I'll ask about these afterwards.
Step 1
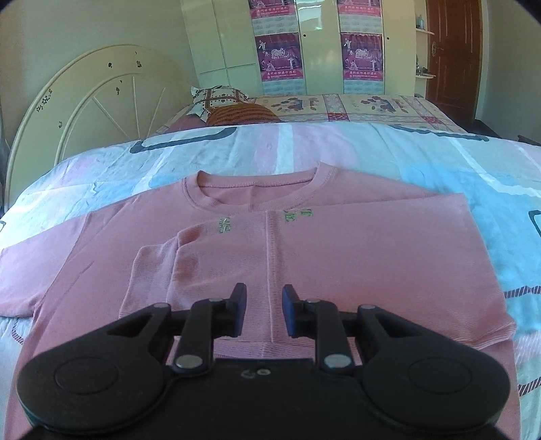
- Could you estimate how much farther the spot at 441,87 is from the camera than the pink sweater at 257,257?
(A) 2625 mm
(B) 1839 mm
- B
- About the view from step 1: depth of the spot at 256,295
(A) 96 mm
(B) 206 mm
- B
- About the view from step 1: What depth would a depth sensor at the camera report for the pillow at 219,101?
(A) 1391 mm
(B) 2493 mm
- A
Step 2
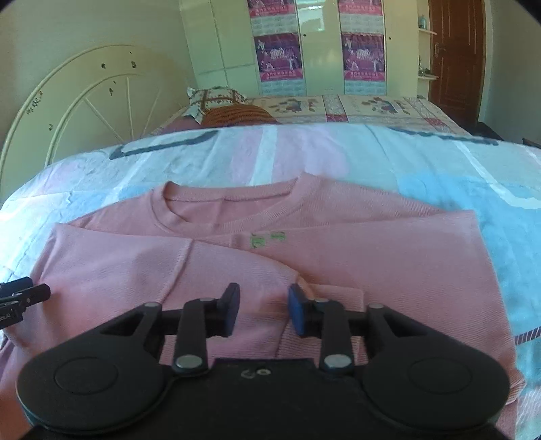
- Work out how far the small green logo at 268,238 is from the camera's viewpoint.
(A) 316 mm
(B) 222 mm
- B
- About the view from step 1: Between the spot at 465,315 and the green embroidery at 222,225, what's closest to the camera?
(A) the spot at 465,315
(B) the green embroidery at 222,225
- A
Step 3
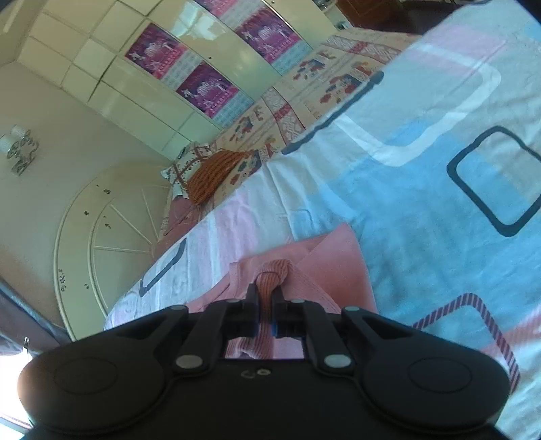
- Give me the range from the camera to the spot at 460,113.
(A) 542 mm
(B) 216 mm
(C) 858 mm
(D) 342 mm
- B
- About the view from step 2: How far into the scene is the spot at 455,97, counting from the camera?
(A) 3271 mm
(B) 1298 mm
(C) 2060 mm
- C
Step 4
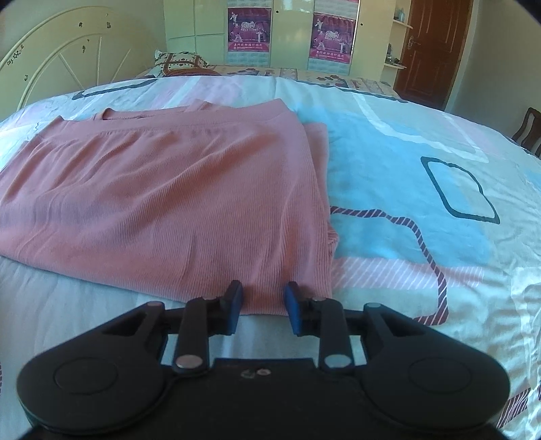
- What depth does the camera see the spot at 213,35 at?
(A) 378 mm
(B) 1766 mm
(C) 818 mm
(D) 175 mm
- B
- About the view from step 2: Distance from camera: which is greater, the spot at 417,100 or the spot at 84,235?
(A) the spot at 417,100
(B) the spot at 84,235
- A
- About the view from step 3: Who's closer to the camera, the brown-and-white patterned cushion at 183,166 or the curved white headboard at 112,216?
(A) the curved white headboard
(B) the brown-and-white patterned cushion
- A
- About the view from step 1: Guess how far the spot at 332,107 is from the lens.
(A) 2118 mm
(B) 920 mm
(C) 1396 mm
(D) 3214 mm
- C
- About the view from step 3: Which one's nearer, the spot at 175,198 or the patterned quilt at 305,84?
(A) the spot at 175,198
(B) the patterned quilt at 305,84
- B
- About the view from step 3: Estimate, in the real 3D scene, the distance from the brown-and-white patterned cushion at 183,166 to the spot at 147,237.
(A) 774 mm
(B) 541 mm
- B
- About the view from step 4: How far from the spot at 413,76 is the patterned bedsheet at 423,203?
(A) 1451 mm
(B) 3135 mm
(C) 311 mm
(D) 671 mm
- B
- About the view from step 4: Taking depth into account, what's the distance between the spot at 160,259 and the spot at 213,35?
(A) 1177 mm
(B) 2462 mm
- B
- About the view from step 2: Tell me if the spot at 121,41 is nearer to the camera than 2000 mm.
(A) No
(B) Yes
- B
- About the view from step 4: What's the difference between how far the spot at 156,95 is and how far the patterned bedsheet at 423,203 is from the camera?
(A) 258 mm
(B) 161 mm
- B
